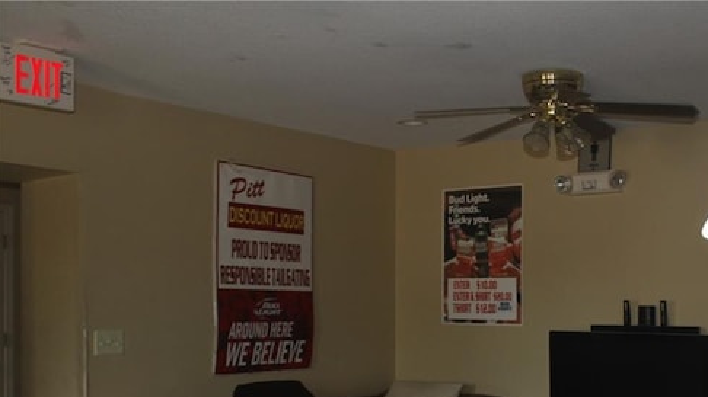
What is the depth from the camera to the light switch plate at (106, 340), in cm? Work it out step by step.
Edges: (91, 342), (124, 342)
Actual span parallel to the image plane ≈ 16.1 cm
Span in the image = 124 - 91 = 33 px
Focal length ≈ 870 px
Depth = focal length * actual span / span in the image = 870 * 16.1 / 33 = 424.5 cm
